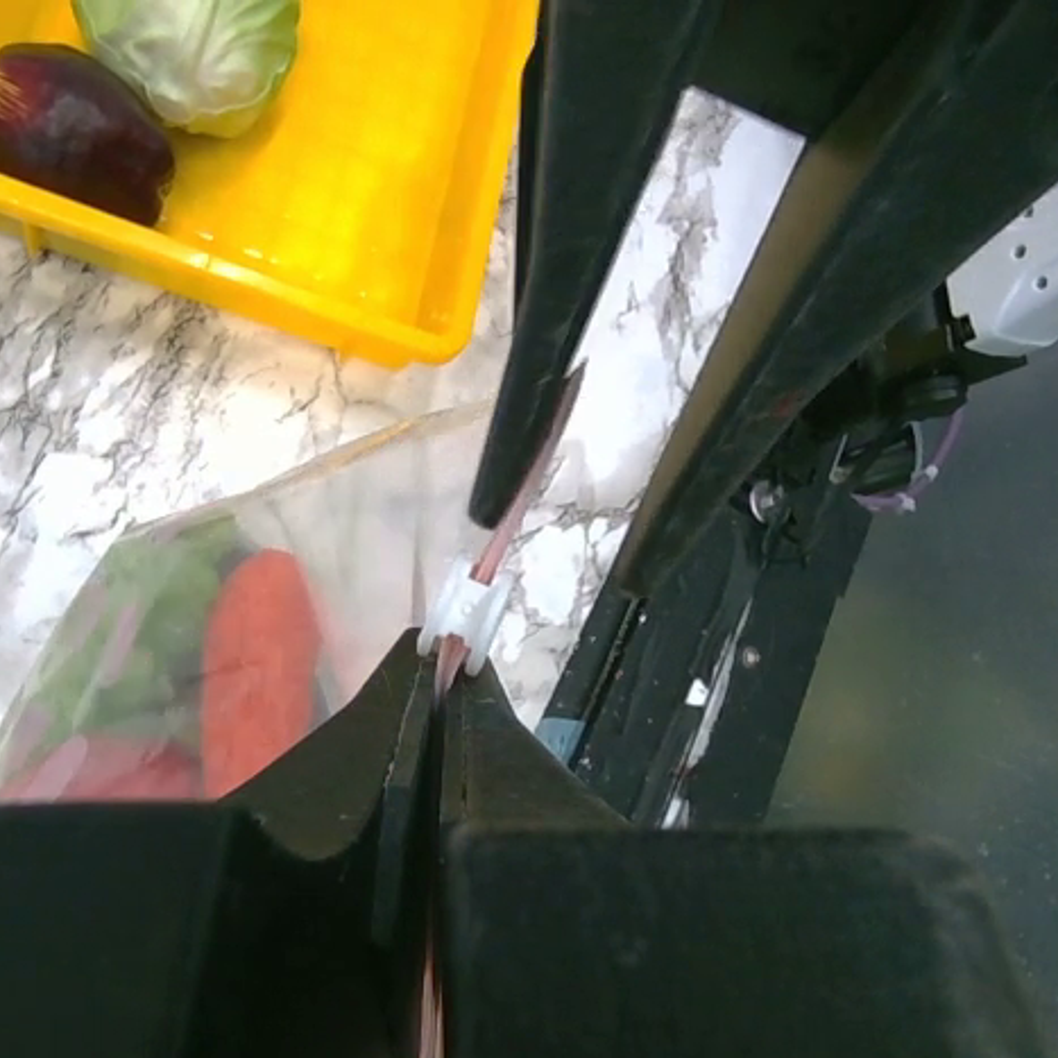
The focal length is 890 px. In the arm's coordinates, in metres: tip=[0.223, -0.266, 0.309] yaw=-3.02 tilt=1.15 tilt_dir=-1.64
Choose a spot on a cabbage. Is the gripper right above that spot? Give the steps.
Cabbage: at (207, 62)
Going straight down, the gripper lands at: (230, 731)
Gap right in the picture ≈ -0.038 m
Gap up in the picture ≈ 0.287 m
Picture right, in the arm's axes = (cos(yaw), sin(yaw)) = (cos(-3.02), sin(-3.02)) = (-0.993, -0.121)
Picture up, in the arm's axes = (-sin(yaw), cos(yaw)) = (0.121, -0.993)
Move = gap right · picture right + gap up · picture up = -0.038 · (-0.993, -0.121) + 0.287 · (0.121, -0.993) = (0.072, -0.280) m
Goal = tip + move = (0.223, -0.266) + (0.072, -0.280) = (0.295, -0.546) m
Distance to move = √(0.072² + (-0.280)²) = 0.289 m
Lined up (within 0.02 m)? 0.289 ≥ 0.02, so no
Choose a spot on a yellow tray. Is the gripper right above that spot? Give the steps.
Yellow tray: at (331, 225)
Going straight down, the gripper lands at: (230, 731)
Gap right in the picture ≈ 0.035 m
Gap up in the picture ≈ 0.265 m
Picture right, in the arm's axes = (cos(yaw), sin(yaw)) = (cos(-3.02), sin(-3.02)) = (-0.993, -0.121)
Picture up, in the arm's axes = (-sin(yaw), cos(yaw)) = (0.121, -0.993)
Move = gap right · picture right + gap up · picture up = 0.035 · (-0.993, -0.121) + 0.265 · (0.121, -0.993) = (-0.003, -0.267) m
Goal = tip + move = (0.223, -0.266) + (-0.003, -0.267) = (0.220, -0.533) m
Distance to move = √((-0.003)² + (-0.267)²) = 0.267 m
Lined up (within 0.02 m)? 0.267 ≥ 0.02, so no
